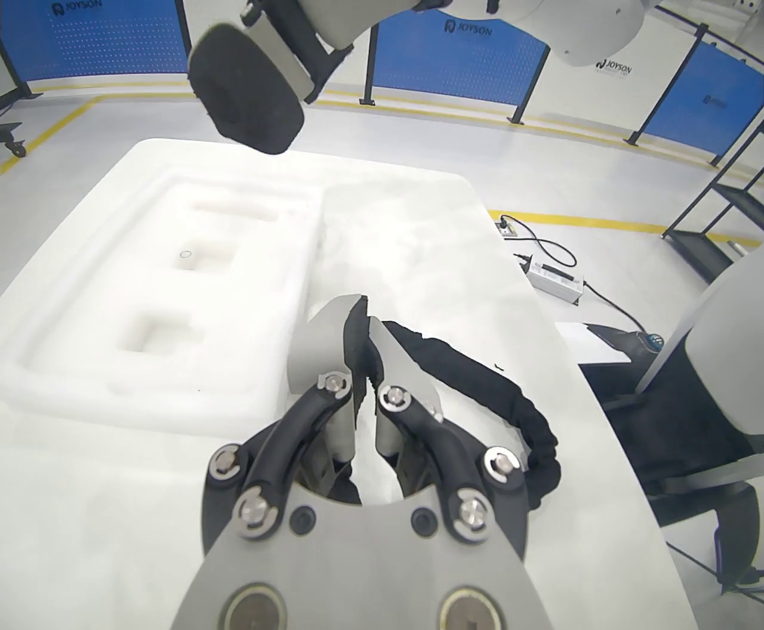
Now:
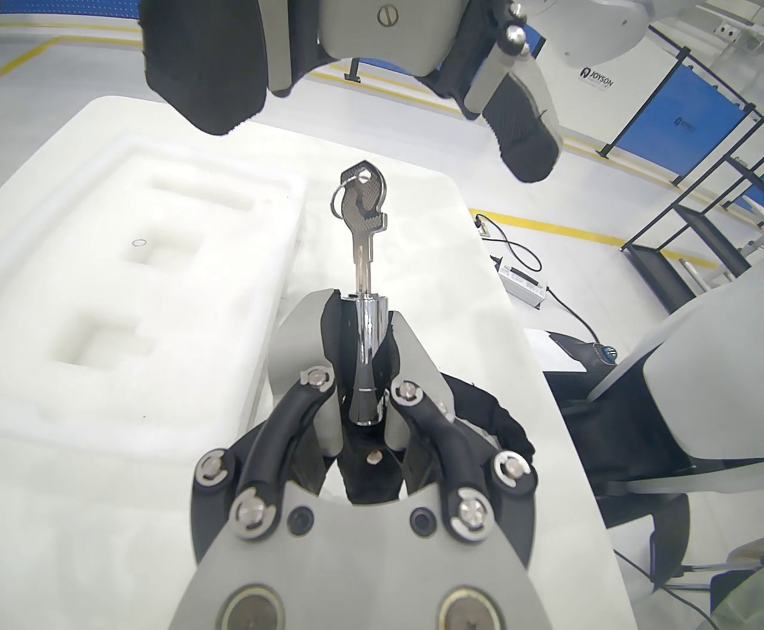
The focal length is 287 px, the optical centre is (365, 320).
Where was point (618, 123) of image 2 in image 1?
[643, 109]
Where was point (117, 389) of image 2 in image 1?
[172, 370]
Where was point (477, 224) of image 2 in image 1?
[503, 225]
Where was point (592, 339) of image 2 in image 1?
[636, 329]
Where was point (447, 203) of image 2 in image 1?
[462, 201]
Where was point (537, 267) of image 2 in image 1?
[571, 262]
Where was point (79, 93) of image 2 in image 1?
[122, 143]
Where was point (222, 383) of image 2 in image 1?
[258, 363]
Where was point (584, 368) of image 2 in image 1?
[628, 359]
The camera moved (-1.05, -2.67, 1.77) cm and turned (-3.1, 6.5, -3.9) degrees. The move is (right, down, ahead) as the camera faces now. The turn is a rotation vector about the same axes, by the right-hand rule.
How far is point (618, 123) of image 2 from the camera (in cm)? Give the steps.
Match in image 1: (643, 109)
Lens distortion: too large to triangulate
Depth by eye ≈ 277.7 cm
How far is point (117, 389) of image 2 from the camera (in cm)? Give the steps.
Match in image 1: (172, 370)
Lens distortion: too large to triangulate
Depth by eye ≈ 16.5 cm
